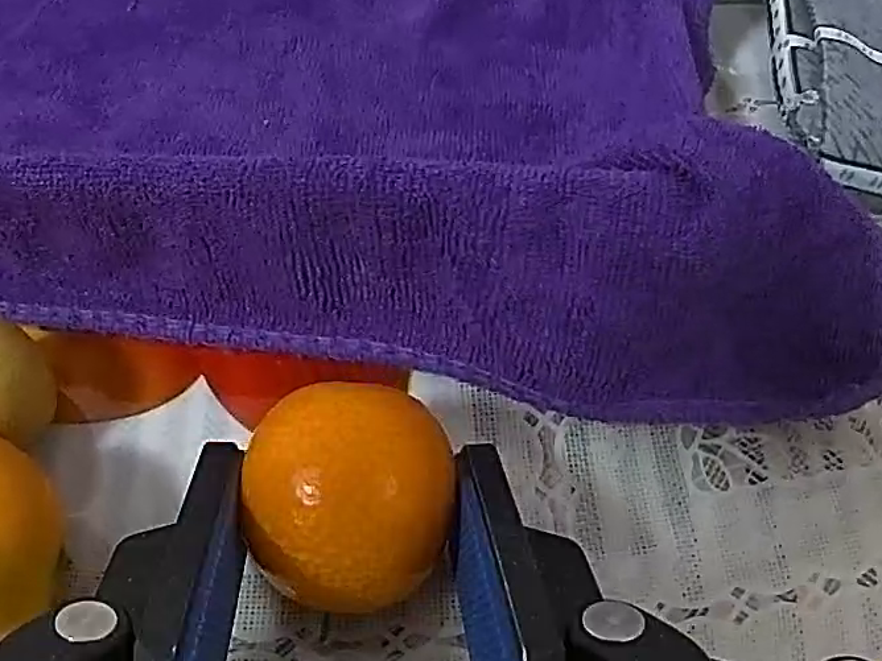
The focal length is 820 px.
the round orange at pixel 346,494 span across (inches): 1.2
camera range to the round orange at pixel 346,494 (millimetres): 103
